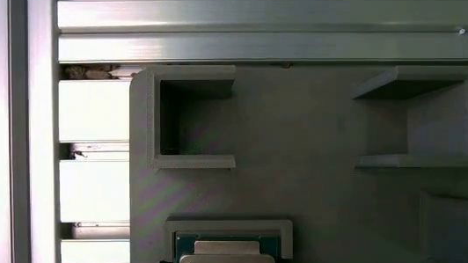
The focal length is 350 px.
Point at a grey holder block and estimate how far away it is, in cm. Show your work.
Pixel: (172, 87)
Opposite edges: (182, 66), (183, 168)
Size in pixels = √((183 - 182)² + (168 - 66)²) = 102 px
Real size ≈ 3.8 cm
Depth = focal length · real size / size in pixels = 350 · 3.8 / 102 = 13.0 cm
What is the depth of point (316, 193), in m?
0.167
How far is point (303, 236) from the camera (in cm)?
16.8
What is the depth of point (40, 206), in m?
0.173
